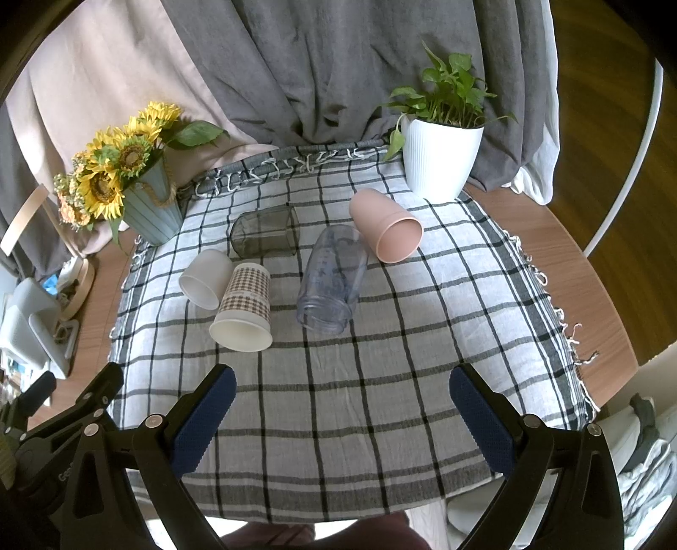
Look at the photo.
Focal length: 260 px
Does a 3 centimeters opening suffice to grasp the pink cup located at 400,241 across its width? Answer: No.
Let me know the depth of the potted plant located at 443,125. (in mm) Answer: Around 299 millimeters.
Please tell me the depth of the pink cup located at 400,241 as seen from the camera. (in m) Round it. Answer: Around 0.36 meters.
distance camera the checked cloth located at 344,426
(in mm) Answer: Around 247 millimeters.
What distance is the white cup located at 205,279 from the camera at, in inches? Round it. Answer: Around 12 inches.
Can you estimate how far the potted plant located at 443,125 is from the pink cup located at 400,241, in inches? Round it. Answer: Around 7 inches.
